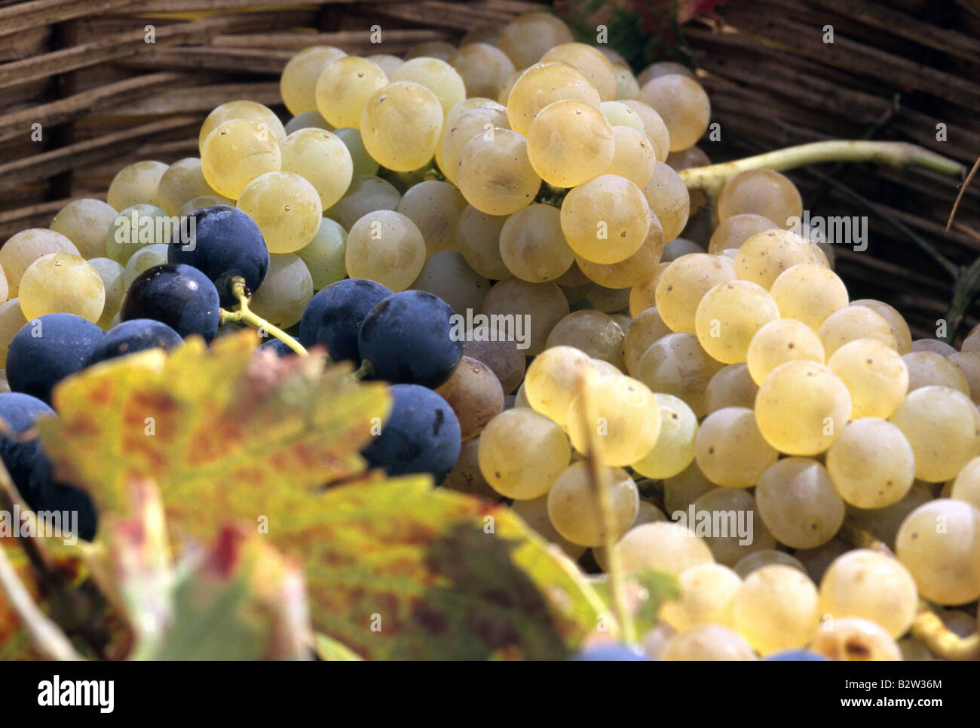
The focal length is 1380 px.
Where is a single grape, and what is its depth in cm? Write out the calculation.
Pixel: (49, 352)
Endpoints: (9, 384), (89, 320)
Apparent size = sqrt((89 - 9)**2 + (384 - 320)**2) = 102 px
Physical size ~ 1.7 cm
Distance = focal length * physical size / apparent size = 1380 * 1.7 / 102 = 23.0 cm
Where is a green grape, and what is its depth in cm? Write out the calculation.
Pixel: (662, 548)
Endpoints: (616, 548), (711, 549)
Apparent size = sqrt((711 - 616)**2 + (549 - 548)**2) = 95 px
Physical size ~ 1.4 cm
Distance = focal length * physical size / apparent size = 1380 * 1.4 / 95 = 20.3 cm
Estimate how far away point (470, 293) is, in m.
0.29
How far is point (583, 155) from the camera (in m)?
0.27
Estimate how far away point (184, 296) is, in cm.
23.7
